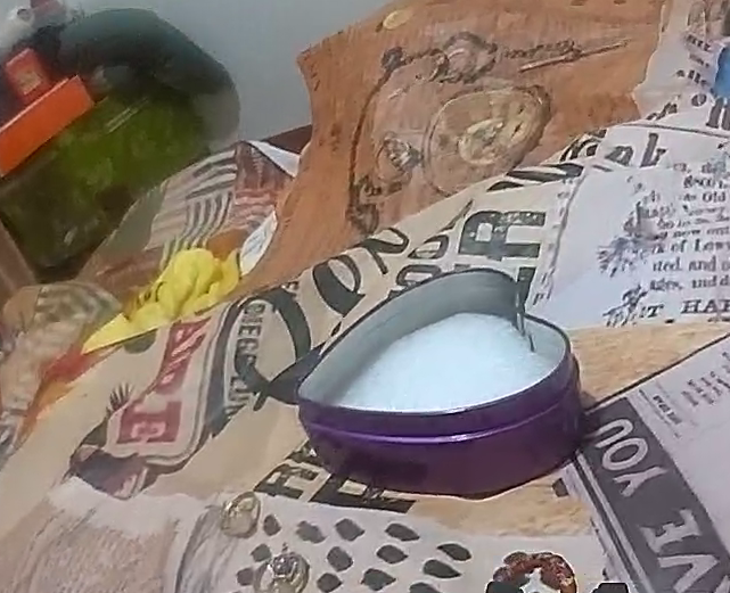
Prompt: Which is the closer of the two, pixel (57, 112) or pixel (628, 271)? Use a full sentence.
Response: Looking at pixel (57, 112) and pixel (628, 271), what sits nearer the lens is pixel (628, 271).

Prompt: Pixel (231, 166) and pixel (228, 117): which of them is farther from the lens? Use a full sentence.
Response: Of pixel (231, 166) and pixel (228, 117), the one sitting further away is pixel (228, 117).

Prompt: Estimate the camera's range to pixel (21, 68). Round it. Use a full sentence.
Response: The estimated depth of pixel (21, 68) from the camera is 1.5 m.

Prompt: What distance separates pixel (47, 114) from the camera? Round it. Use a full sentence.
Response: The scene depth at pixel (47, 114) is 1.5 m.

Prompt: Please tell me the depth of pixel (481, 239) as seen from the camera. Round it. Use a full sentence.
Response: The camera is separated from pixel (481, 239) by 0.4 m.

